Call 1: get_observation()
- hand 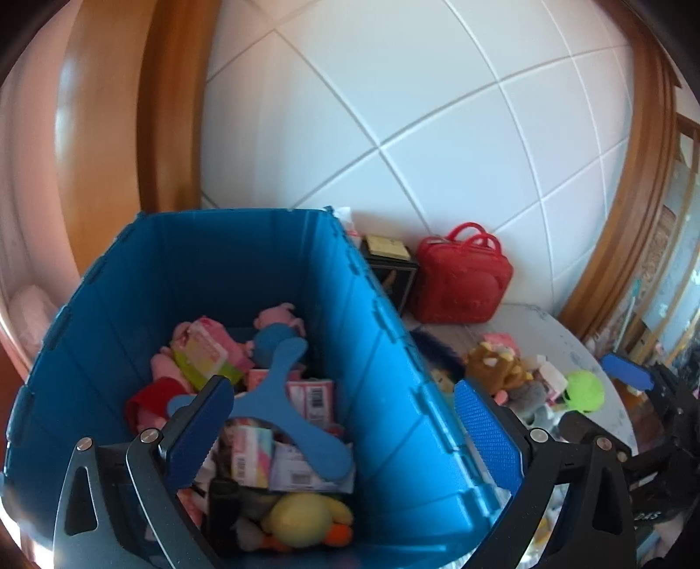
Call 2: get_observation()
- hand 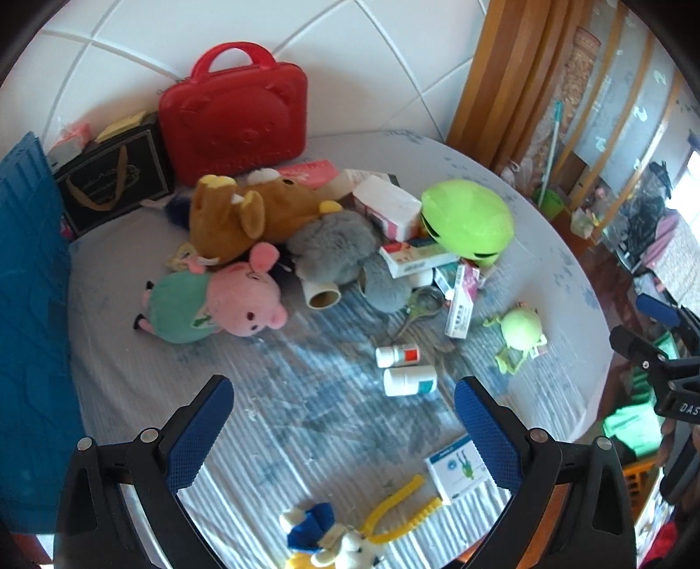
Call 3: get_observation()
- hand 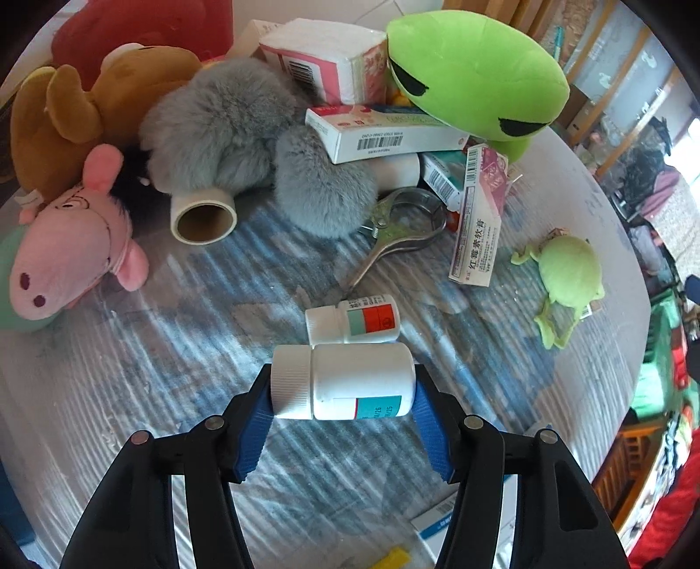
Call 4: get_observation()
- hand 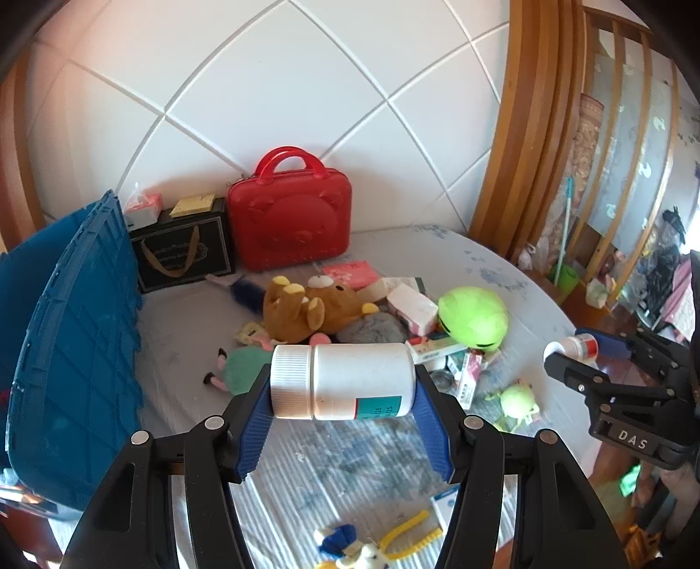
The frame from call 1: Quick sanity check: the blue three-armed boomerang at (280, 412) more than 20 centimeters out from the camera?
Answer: Yes.
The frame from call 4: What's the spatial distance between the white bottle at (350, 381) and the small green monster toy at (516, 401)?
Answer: It comes to 45.1 centimeters.
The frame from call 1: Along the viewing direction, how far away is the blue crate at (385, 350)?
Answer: 26.8 centimeters, roughly.
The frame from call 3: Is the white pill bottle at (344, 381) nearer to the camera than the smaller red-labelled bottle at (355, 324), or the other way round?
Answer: The white pill bottle is nearer the lens.
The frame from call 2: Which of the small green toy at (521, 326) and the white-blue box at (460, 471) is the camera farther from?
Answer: The small green toy, by depth.
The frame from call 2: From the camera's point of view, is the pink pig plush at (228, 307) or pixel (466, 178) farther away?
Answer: Pixel (466, 178) is further away.
